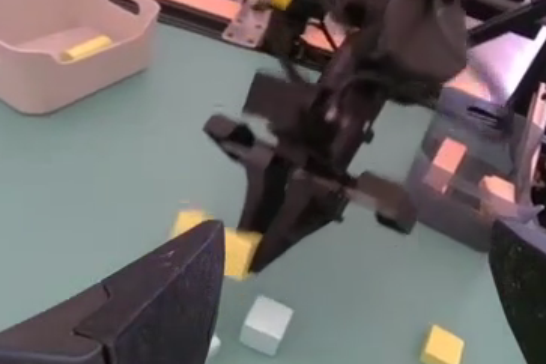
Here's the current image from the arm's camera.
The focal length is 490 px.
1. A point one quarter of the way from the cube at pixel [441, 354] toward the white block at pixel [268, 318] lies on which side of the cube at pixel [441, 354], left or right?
left
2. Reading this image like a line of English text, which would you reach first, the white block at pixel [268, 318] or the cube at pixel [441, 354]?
the white block
